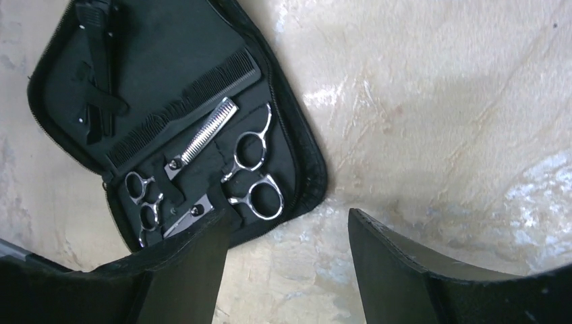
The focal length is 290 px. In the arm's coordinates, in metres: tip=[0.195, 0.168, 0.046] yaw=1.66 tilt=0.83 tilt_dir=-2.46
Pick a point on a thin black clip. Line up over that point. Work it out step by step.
Thin black clip: pixel (100, 64)
Where the gripper would land: (314, 203)
Offset right in the picture ~ -0.145 m
Offset up in the picture ~ 0.087 m
Picture right, in the arm's axes = (cos(yaw), sin(yaw)) = (cos(1.66), sin(1.66)) = (-0.089, 0.996)
Picture up, in the arm's axes = (-sin(yaw), cos(yaw)) = (-0.996, -0.089)
Move = offset right * picture right + offset up * picture up = -0.145 * (-0.089, 0.996) + 0.087 * (-0.996, -0.089) = (-0.074, -0.152) m
Goal = tip + move = (0.195, 0.168) + (-0.074, -0.152) = (0.121, 0.016) m
Length of the move = sqrt((-0.074)**2 + (-0.152)**2) = 0.169 m
Already lined up (within 0.02 m)? 0.169 >= 0.02, so no
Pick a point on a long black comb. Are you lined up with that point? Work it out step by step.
Long black comb: pixel (185, 111)
Where the gripper would land: (314, 203)
Offset right in the picture ~ -0.097 m
Offset up in the picture ~ 0.055 m
Picture right, in the arm's axes = (cos(yaw), sin(yaw)) = (cos(1.66), sin(1.66)) = (-0.089, 0.996)
Picture up, in the arm's axes = (-sin(yaw), cos(yaw)) = (-0.996, -0.089)
Move = offset right * picture right + offset up * picture up = -0.097 * (-0.089, 0.996) + 0.055 * (-0.996, -0.089) = (-0.046, -0.102) m
Goal = tip + move = (0.195, 0.168) + (-0.046, -0.102) = (0.149, 0.066) m
Length of the move = sqrt((-0.046)**2 + (-0.102)**2) = 0.112 m
Lined up (within 0.02 m)? 0.112 >= 0.02, so no
